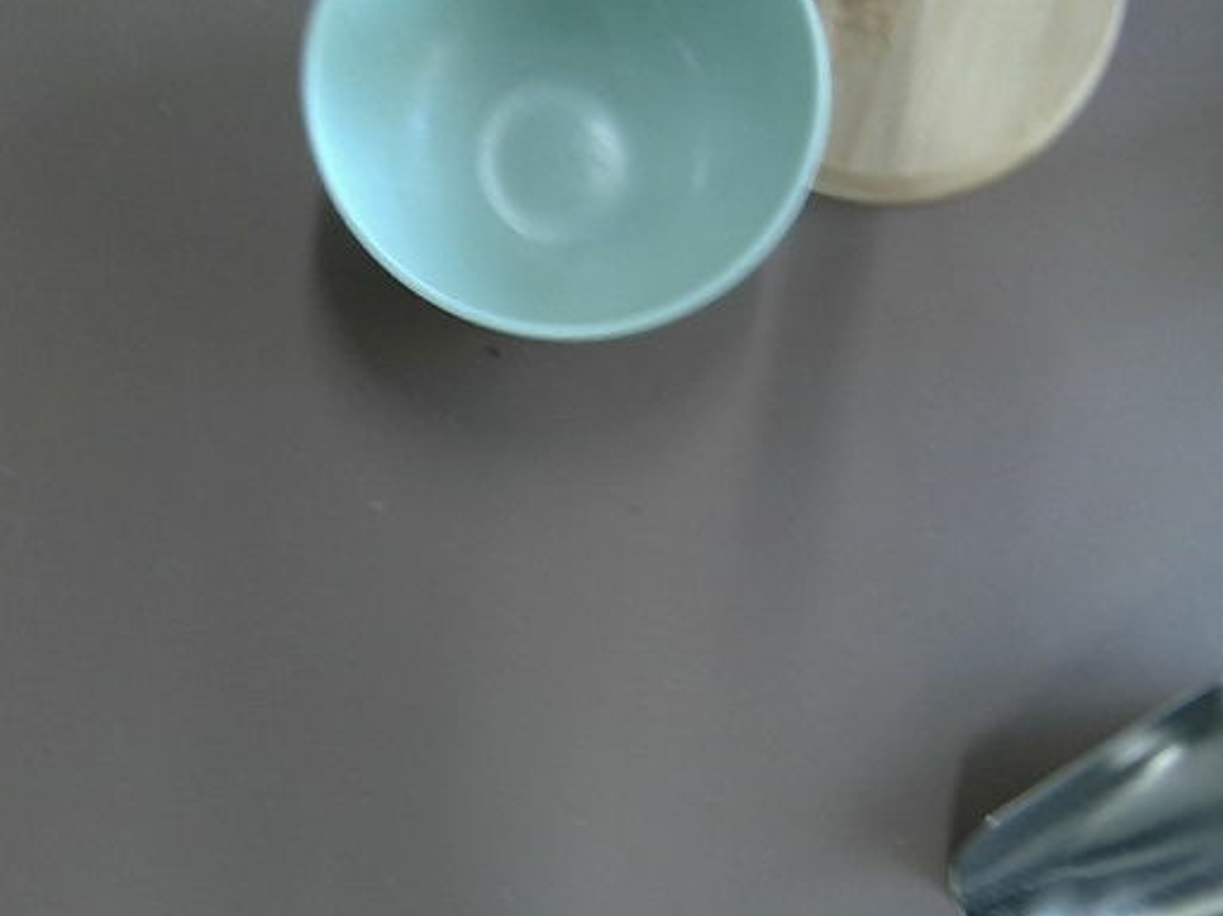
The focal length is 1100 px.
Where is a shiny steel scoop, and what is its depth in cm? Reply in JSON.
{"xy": [1205, 845], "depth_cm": 31.7}
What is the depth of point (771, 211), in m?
0.30
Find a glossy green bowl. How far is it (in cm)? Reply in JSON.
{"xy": [563, 130], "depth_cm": 33.9}
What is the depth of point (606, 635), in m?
0.34
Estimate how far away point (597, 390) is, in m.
0.34
